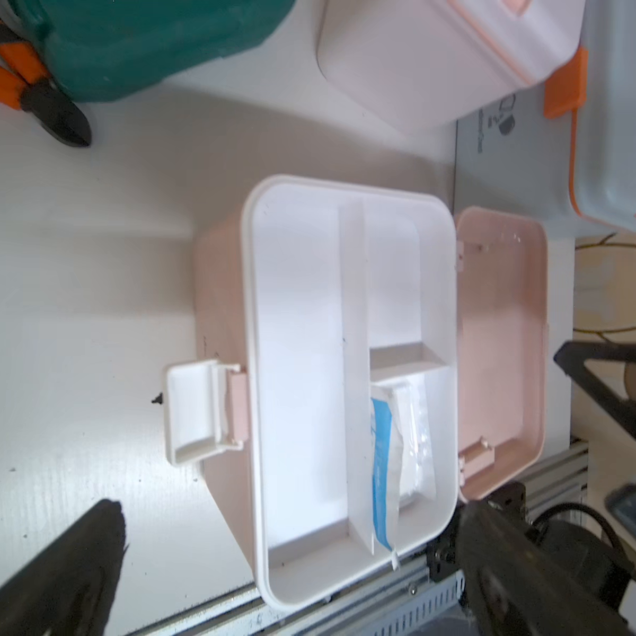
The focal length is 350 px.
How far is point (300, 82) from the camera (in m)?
0.326
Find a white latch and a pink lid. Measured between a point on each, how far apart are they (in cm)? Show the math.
White latch: at (204, 387), depth ≈ 17.8 cm
Pink lid: at (501, 241), depth ≈ 32.1 cm
Offset in the image plane ≈ 25.2 cm
Depth offset = 32.1 − 17.8 = 14.3 cm
Distance = √(offset in the image plane² + depth offset²) = √(25.2² + 14.3²) = 29.0 cm
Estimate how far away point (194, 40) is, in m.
0.235
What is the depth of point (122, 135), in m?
0.258
